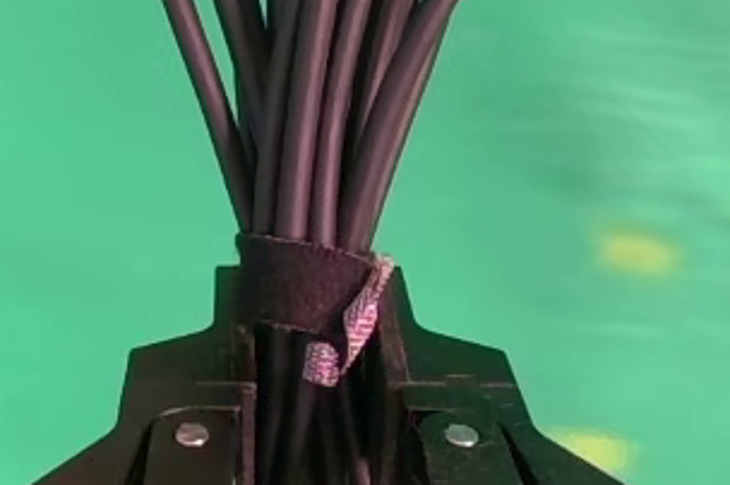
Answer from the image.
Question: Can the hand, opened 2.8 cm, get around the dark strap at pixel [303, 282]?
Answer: Yep

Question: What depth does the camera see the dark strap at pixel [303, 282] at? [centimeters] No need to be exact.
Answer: 14 cm

